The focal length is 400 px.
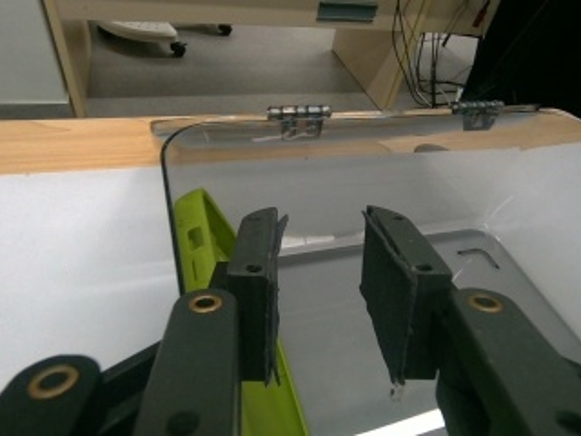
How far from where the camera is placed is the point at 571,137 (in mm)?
226

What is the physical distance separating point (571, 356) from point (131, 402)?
0.25 meters

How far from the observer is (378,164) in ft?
0.72

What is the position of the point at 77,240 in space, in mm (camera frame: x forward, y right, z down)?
(231, -127, 14)

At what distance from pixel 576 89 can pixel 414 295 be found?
153.6 cm

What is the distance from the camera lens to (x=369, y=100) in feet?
5.63

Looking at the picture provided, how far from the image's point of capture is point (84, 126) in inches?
13.33

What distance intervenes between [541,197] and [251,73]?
5.403ft

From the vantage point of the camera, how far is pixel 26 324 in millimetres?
192

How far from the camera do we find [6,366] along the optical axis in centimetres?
17.7

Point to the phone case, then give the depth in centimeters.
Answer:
[200,238], 14.2 centimeters

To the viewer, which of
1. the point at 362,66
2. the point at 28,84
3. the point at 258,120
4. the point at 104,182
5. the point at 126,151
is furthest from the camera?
the point at 362,66

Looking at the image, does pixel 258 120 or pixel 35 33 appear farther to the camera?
pixel 35 33

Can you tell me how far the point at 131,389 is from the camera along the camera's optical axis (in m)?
0.06

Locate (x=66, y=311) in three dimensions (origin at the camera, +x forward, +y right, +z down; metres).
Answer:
(0.200, -0.116, 0.048)

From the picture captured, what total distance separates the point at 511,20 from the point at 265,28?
1292 millimetres

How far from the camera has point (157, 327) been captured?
0.20m

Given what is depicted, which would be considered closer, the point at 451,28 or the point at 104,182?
the point at 104,182
